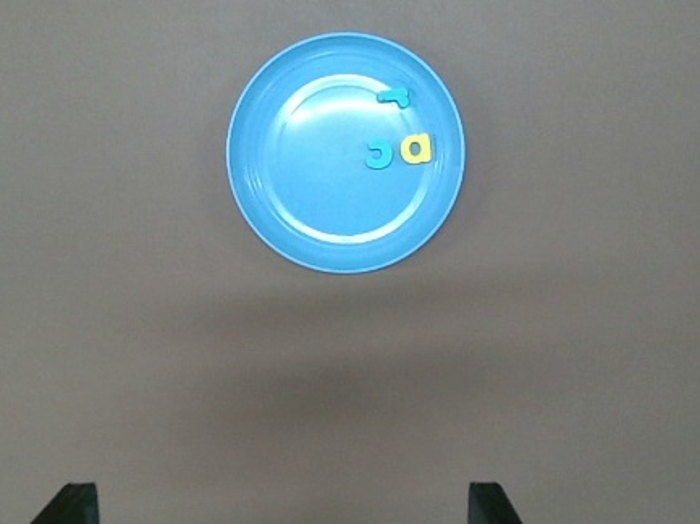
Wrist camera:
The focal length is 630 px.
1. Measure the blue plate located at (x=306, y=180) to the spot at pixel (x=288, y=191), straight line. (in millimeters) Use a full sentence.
The direct distance between the blue plate located at (x=306, y=180) and the spot at pixel (x=288, y=191) works out to 18mm.
